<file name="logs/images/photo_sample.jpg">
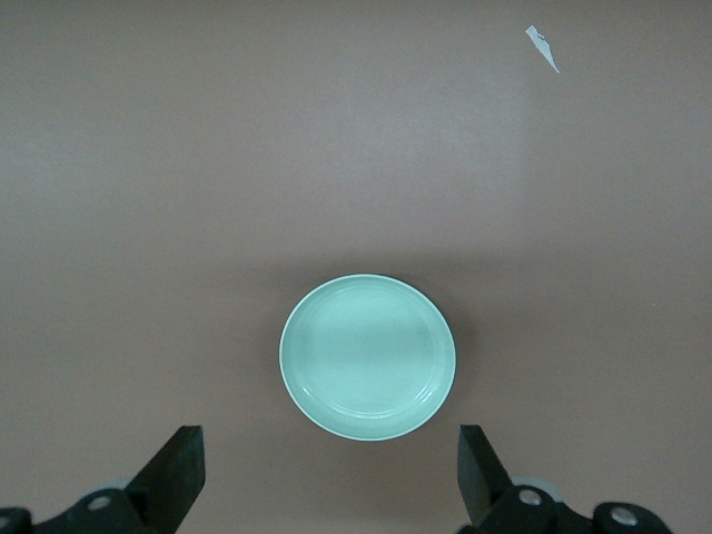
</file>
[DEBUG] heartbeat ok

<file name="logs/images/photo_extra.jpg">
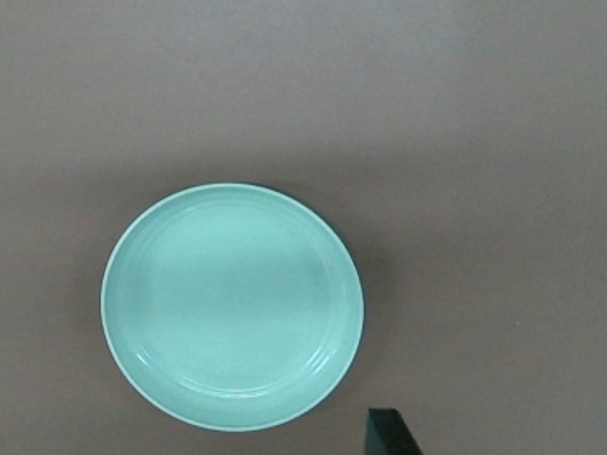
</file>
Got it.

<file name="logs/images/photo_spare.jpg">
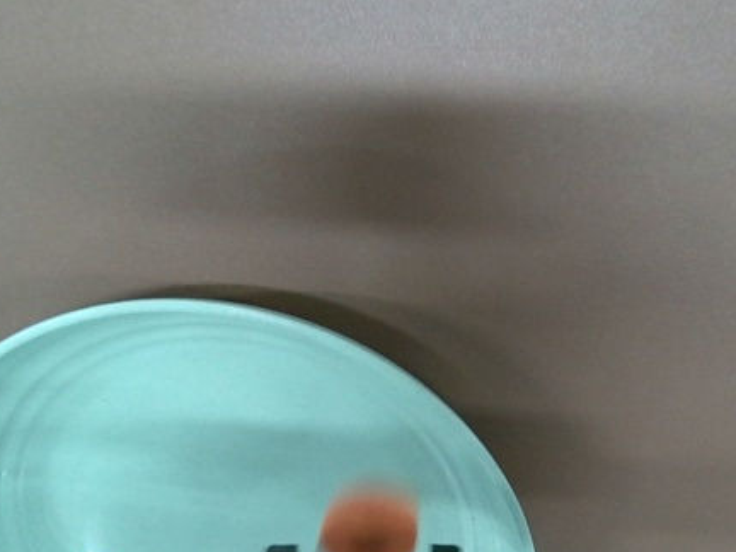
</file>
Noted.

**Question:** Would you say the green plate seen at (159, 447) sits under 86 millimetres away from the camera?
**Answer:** no

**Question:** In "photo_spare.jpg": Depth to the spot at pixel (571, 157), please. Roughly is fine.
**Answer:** roughly 174 millimetres

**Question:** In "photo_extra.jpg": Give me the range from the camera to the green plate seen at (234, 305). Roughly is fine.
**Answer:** roughly 503 millimetres

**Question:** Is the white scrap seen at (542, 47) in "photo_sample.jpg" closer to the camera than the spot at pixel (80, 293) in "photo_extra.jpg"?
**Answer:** yes

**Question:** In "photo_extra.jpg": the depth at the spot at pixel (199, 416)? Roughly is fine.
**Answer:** roughly 505 millimetres

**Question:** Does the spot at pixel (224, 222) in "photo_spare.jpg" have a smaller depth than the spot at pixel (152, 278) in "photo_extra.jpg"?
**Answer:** yes

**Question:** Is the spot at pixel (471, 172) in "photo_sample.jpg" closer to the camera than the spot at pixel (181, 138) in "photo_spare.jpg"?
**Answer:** no

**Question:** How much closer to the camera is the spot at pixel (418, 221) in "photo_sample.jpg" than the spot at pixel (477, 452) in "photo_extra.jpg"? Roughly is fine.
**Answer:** 75 millimetres

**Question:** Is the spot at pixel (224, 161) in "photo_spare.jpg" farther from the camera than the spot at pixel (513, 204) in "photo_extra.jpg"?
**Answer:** no

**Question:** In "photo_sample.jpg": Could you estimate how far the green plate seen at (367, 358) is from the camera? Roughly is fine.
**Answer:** roughly 501 millimetres

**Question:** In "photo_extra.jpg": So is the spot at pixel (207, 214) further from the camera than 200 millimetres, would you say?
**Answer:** yes

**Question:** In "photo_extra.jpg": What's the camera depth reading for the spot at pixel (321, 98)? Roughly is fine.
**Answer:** roughly 471 millimetres

